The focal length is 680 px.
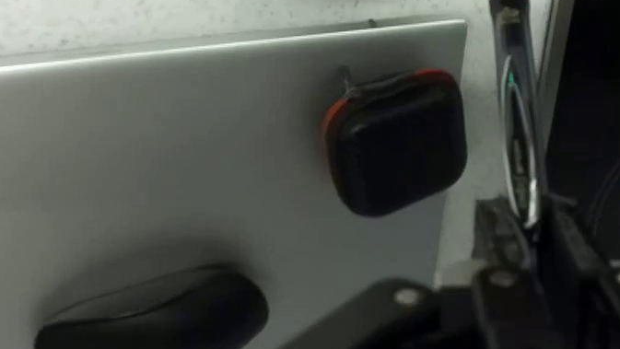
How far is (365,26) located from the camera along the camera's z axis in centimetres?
33.6

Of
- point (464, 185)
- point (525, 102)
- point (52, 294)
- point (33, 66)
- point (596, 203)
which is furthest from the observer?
point (596, 203)

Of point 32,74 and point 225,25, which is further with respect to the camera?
point 225,25

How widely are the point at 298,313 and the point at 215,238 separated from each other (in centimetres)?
8.2

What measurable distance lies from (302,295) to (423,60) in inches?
6.17

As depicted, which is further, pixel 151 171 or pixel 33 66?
pixel 151 171

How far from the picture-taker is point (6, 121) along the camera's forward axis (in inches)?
11.78

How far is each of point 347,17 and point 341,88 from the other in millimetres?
36

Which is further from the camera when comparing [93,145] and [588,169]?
[588,169]

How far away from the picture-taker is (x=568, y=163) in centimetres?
42.7

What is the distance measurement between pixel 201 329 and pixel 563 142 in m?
0.246

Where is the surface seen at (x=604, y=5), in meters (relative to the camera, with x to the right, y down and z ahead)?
(0.170, -0.099, 0.373)

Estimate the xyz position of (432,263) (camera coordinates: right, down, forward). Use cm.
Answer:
(7.9, 5.7, 42.8)

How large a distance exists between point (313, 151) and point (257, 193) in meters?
0.036

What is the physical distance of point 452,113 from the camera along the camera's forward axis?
325 millimetres

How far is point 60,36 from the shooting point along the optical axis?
0.993 feet

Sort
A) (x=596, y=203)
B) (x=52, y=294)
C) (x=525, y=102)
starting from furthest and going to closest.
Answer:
(x=596, y=203) → (x=52, y=294) → (x=525, y=102)

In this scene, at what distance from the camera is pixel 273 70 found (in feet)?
1.055

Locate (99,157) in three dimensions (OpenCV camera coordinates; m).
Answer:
(-0.093, -0.008, 0.320)

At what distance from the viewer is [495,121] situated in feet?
1.302

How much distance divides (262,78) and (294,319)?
162 millimetres

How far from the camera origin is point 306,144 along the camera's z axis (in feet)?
1.144

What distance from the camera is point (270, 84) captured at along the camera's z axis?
0.325 m
